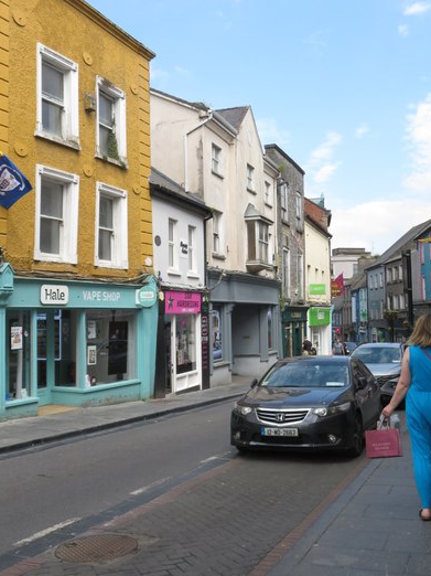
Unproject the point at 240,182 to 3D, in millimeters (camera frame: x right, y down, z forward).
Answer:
(1059, -4409, 27515)

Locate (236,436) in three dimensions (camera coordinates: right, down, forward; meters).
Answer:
(0.29, 2.08, 9.24)

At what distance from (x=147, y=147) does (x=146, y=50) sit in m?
2.76

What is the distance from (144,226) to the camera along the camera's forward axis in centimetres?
1839

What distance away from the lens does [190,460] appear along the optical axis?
9.43 meters

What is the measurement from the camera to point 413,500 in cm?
650

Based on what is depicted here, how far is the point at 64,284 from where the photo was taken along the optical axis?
48.6 ft

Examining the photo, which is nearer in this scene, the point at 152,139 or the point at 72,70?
the point at 72,70

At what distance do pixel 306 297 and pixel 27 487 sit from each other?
32.3 m

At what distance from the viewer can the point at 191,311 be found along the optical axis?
2123 centimetres

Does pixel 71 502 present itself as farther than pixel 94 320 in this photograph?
No

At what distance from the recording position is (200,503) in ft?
22.5

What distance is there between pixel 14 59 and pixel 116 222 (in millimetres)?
5051

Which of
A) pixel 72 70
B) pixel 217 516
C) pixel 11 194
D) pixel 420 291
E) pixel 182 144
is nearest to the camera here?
pixel 217 516

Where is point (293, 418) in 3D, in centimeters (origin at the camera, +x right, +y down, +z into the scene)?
(105, 176, 888)

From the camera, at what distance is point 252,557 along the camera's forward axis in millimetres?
5191

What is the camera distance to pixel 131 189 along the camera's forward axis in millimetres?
17943

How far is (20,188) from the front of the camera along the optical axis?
41.4ft

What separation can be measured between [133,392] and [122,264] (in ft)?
11.4

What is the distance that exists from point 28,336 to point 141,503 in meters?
8.19

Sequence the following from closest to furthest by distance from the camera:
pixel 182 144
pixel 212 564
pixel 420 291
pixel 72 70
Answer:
pixel 212 564 → pixel 72 70 → pixel 182 144 → pixel 420 291

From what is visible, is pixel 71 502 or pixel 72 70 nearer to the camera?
pixel 71 502

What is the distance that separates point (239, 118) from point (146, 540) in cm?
2426
